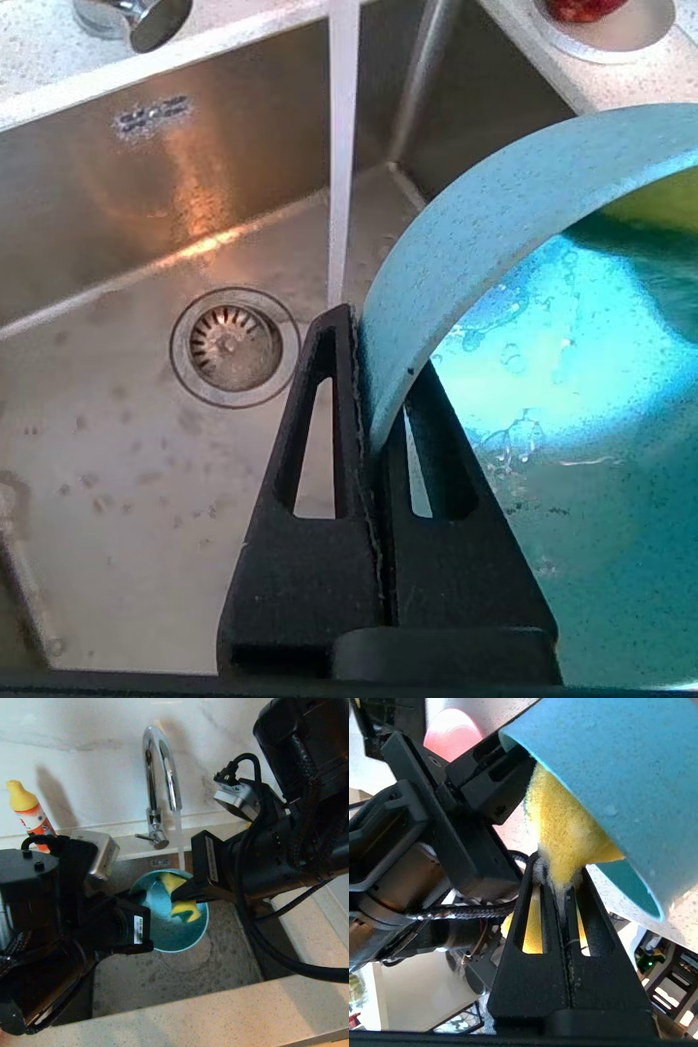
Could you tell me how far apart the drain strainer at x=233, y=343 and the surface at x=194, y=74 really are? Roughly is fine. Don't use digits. Two hundred forty-two millimetres
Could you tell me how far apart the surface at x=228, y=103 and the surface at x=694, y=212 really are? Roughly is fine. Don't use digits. Three hundred ninety-three millimetres
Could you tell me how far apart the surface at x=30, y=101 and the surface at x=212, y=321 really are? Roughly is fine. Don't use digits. Two hundred forty-seven millimetres
